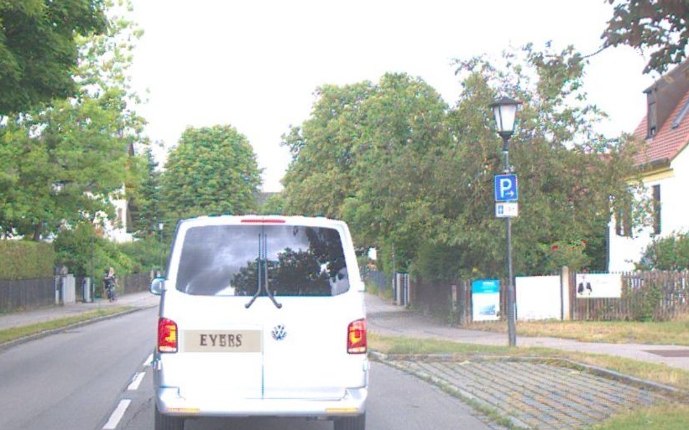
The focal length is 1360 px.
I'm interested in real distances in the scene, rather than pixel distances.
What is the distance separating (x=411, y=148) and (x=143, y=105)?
20676 millimetres

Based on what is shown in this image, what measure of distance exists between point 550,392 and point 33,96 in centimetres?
1028

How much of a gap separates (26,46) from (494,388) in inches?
402

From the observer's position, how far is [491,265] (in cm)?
3186

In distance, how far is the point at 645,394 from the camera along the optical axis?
15.8 meters

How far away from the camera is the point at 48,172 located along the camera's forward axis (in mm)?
50386

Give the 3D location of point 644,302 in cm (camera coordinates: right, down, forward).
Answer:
(675, 188, 3077)

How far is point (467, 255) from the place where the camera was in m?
30.7

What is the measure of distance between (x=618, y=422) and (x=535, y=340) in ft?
42.9

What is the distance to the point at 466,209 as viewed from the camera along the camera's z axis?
100 ft

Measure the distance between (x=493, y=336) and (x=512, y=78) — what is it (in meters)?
6.52

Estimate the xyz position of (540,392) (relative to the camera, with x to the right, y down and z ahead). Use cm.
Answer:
(239, 206, 1653)

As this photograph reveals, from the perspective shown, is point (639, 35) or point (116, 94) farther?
point (116, 94)

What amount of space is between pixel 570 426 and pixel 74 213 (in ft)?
129

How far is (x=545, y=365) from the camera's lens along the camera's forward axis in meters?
20.5

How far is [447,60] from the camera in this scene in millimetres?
30945

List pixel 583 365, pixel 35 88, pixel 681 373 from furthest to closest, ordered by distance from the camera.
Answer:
pixel 35 88, pixel 583 365, pixel 681 373

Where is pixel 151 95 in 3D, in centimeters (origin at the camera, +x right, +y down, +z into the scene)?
(-744, -437, 5218)

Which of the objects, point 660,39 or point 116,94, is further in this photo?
point 116,94

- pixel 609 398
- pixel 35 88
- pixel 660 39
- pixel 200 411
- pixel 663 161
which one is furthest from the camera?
pixel 663 161

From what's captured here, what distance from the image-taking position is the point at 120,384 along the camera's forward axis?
18529 mm

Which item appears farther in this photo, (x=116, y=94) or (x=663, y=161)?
(x=116, y=94)

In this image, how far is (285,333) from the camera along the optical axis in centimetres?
1081
